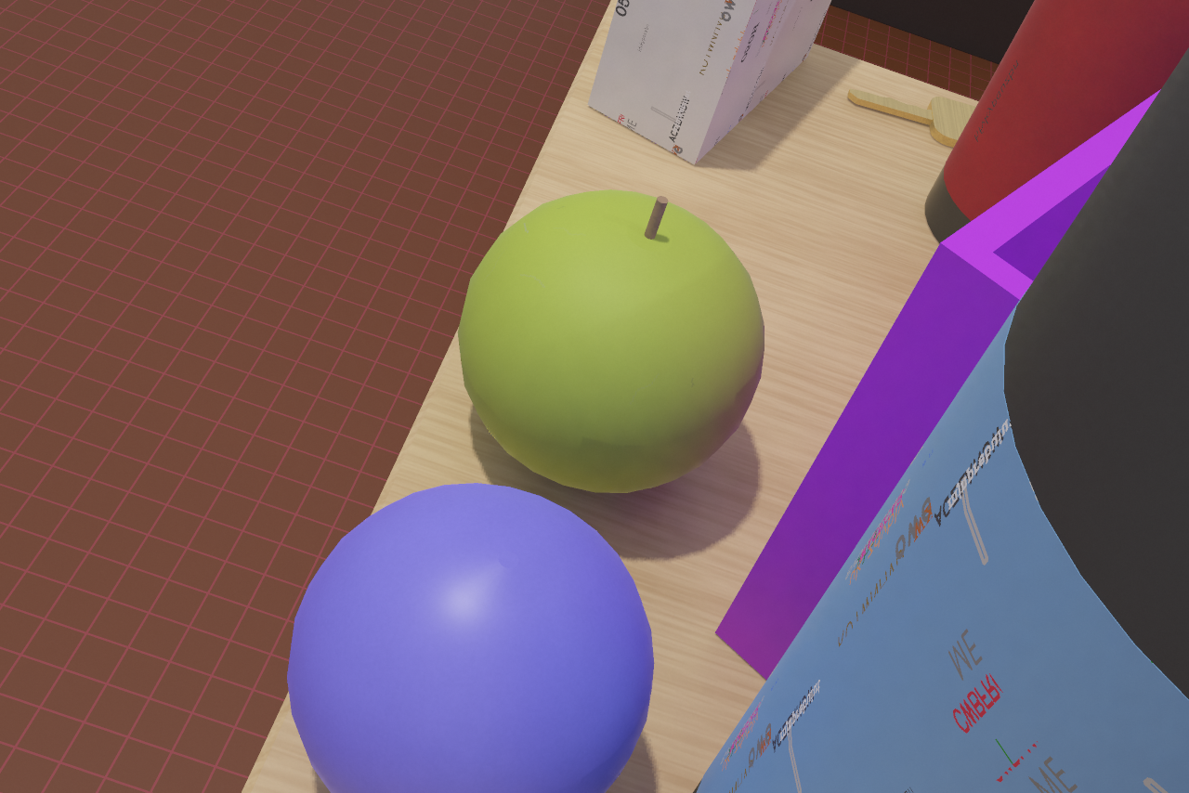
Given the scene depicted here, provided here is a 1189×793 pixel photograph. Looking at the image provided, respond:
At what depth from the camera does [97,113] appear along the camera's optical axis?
1.81 m

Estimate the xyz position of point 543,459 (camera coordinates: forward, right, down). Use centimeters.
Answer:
(28.6, -1.1, 1.4)

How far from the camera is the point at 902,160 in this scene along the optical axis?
45.5 centimetres

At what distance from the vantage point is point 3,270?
157.3cm

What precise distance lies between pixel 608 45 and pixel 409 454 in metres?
0.17

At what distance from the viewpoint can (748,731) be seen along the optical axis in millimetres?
194

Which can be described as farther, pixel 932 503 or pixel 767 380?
pixel 767 380

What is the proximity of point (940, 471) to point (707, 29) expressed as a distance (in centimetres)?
27.4

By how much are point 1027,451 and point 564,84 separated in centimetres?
210.5

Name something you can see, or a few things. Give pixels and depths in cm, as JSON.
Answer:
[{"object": "ball", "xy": [471, 650], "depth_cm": 20.3}]

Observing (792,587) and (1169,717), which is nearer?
(1169,717)

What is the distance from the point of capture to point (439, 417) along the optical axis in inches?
12.56

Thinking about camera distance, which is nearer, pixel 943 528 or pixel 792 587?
pixel 943 528

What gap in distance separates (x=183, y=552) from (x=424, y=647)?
4.074ft

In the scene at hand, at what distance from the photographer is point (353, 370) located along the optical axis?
5.260ft

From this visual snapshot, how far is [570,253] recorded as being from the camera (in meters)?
0.28

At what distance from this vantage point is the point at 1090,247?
122mm

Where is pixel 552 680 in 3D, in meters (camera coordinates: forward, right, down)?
(0.206, -0.007, 0.046)
